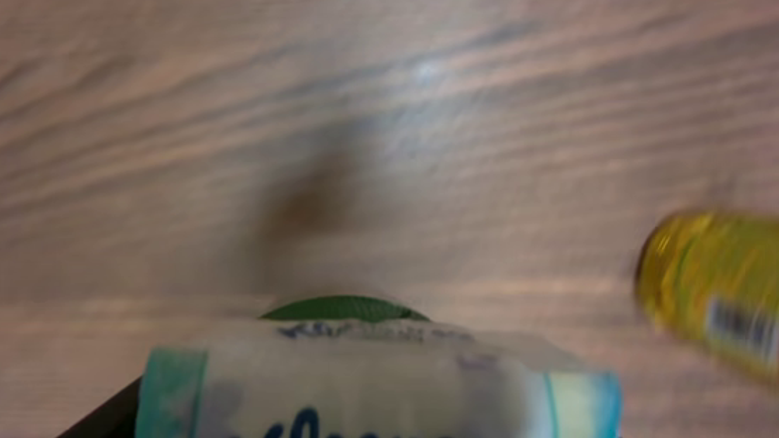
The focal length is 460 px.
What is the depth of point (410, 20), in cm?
21.0
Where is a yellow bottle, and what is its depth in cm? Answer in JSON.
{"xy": [713, 275], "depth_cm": 18.1}
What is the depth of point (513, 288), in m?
0.228
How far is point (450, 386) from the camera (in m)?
0.062
